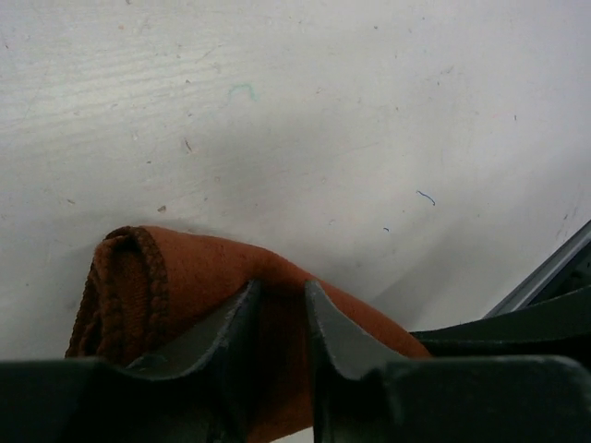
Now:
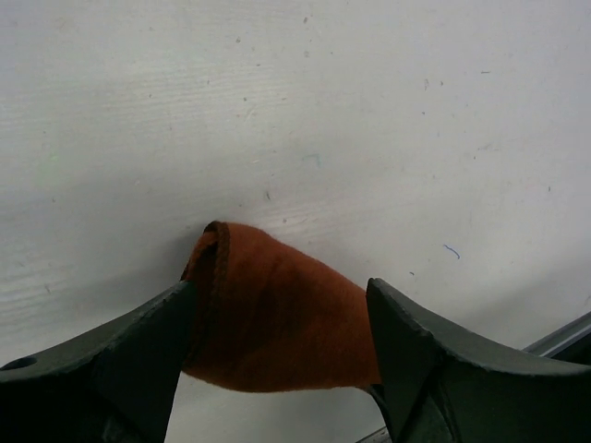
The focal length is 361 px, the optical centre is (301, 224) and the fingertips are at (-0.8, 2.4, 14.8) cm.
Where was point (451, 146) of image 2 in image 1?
[411, 69]
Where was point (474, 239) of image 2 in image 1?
[448, 181]
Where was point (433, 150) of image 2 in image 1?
[393, 75]
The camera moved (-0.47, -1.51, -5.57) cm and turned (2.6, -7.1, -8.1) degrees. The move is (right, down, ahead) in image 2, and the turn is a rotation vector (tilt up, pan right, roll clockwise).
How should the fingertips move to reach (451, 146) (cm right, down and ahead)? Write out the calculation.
Match in image 1: (411, 69)
Lens distortion: small
With the camera's turn undone = (411, 69) rotated by (-2.6, 7.1, 8.1) degrees = (480, 101)
Parallax in y = 101 - 146 = -45 px
Pixels from centre = 101 - 224 = -123 px
Depth = (focal length * move down - pixels from centre * move ahead) / parallax = (361 * (-1.51) - (-123) * (-5.57)) / (-45) = (-545.11 - 685.11) / (-45) = -1230.22 / (-45) = 27.3 cm
Right of the camera = (x - centre x) * depth / focal length = (451 - 301) * 27.3 / 361 = 11.3 cm
Down from the camera = (y - centre y) * depth / focal length = (146 - 224) * 27.3 / 361 = -5.9 cm
From the fingertips = (right, down, depth) - fingertips = (11.3, -5.9, 27.3) - (-0.8, 2.4, 14.8) = (12.1, -8.3, 12.5) cm
Between the fingers? no
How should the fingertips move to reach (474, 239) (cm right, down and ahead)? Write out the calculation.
Match in image 1: (448, 181)
Lens distortion: small
With the camera's turn undone = (448, 181) rotated by (-2.6, 7.1, 8.1) degrees = (506, 221)
Parallax in x = 506 - 474 = 32 px
Pixels from centre = 506 - 301 = 205 px
Depth = (focal length * move right - pixels from centre * move ahead) / parallax = (361 * (-0.47) - 205 * (-5.57)) / 32 = (-169.67 - (-1141.85)) / 32 = 972.18 / 32 = 30.4 cm
Right of the camera = (x - centre x) * depth / focal length = (474 - 301) * 30.4 / 361 = 14.6 cm
Down from the camera = (y - centre y) * depth / focal length = (239 - 224) * 30.4 / 361 = 1.3 cm
From the fingertips = (right, down, depth) - fingertips = (14.6, 1.3, 30.4) - (-0.8, 2.4, 14.8) = (15.4, -1.1, 15.6) cm
Between the fingers? no
